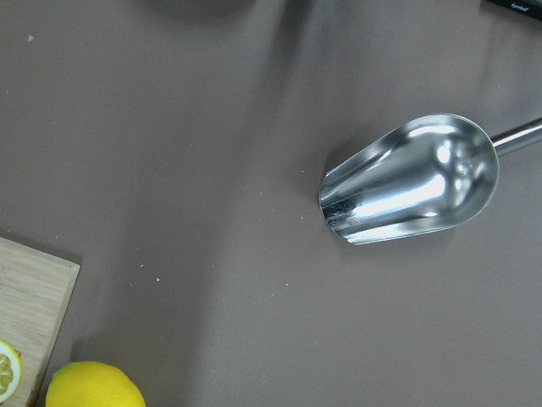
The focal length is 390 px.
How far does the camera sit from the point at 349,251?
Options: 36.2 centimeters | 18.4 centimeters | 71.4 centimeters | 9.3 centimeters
36.2 centimeters

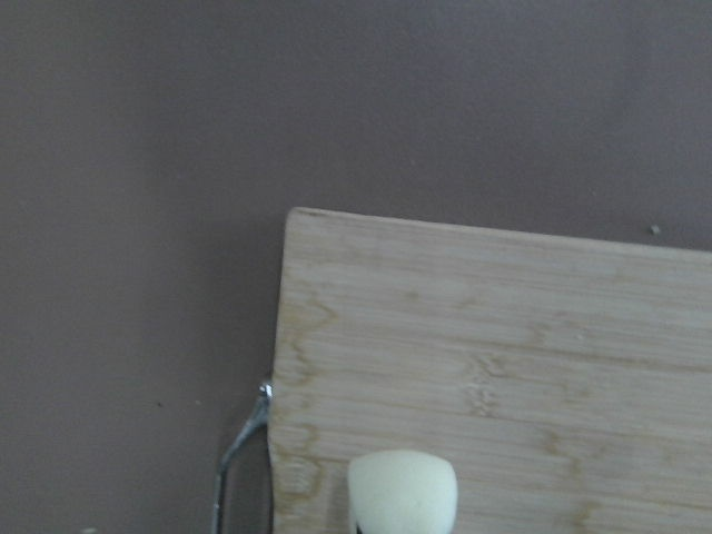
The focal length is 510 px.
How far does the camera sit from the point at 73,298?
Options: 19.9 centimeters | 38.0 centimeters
19.9 centimeters

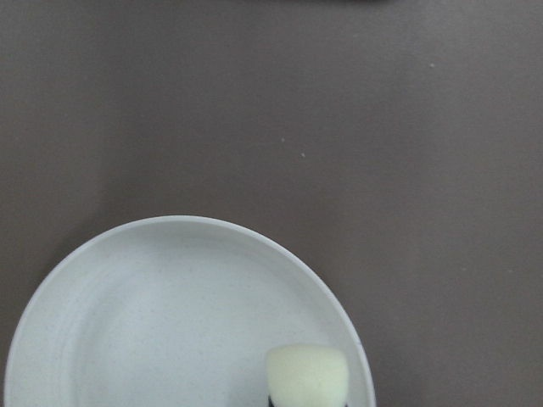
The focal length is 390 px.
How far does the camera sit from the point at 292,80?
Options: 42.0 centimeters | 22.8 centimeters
22.8 centimeters

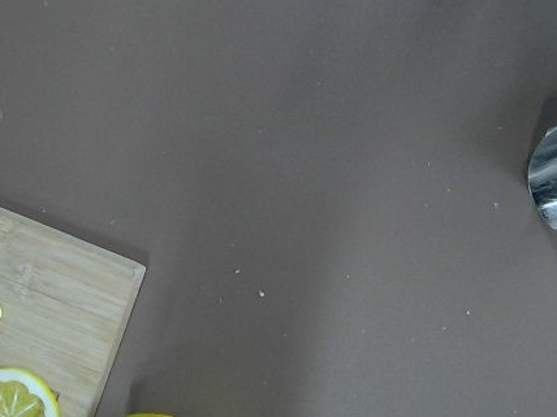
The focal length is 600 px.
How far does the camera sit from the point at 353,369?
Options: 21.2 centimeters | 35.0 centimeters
35.0 centimeters

